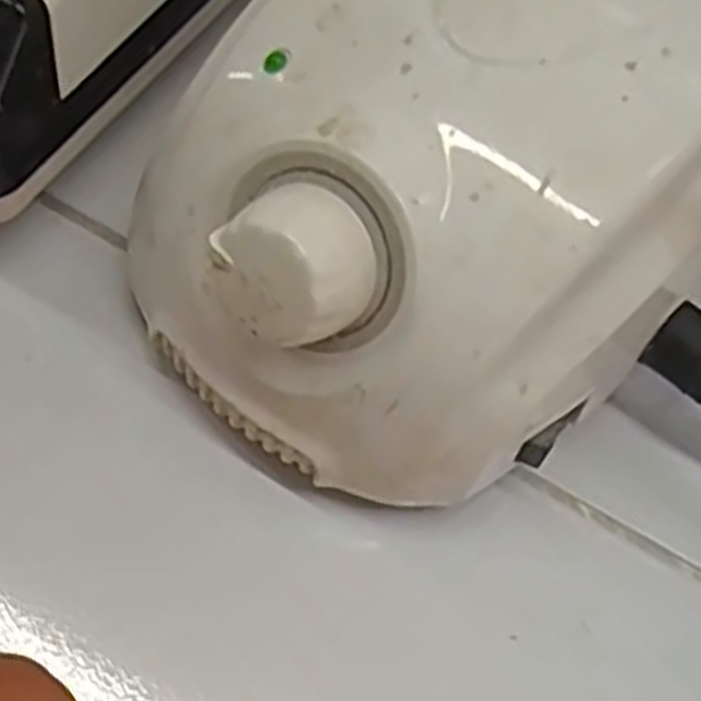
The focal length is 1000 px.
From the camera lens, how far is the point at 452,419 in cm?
19.3

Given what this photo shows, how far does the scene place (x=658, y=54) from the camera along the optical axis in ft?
0.62

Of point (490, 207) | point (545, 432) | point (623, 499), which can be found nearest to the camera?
point (490, 207)

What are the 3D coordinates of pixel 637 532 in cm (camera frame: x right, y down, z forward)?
(6.3, 4.1, 23.5)

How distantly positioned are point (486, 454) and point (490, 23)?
0.08 metres

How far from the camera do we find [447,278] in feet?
0.58

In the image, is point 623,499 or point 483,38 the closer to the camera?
point 483,38

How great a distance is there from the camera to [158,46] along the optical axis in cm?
24.1

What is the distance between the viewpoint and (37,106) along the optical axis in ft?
0.68

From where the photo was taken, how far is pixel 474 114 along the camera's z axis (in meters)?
0.18

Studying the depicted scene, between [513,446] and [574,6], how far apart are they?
83 mm

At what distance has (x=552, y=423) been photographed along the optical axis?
0.694 feet

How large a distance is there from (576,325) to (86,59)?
117 millimetres

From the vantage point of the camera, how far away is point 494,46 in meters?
0.18

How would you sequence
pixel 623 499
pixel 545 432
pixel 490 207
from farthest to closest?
pixel 623 499, pixel 545 432, pixel 490 207

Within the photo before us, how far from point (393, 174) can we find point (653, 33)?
5.4 cm

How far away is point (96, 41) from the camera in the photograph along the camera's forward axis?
214 mm

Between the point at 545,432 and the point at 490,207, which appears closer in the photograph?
the point at 490,207

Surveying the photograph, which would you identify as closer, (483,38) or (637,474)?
(483,38)

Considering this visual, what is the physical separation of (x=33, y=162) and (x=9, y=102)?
0.066 ft

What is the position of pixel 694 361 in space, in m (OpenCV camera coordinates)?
(0.070, 0.003, 0.221)

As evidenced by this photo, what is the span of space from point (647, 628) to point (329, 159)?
12.2 cm

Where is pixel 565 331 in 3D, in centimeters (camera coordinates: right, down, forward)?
(3.8, -0.3, 19.1)
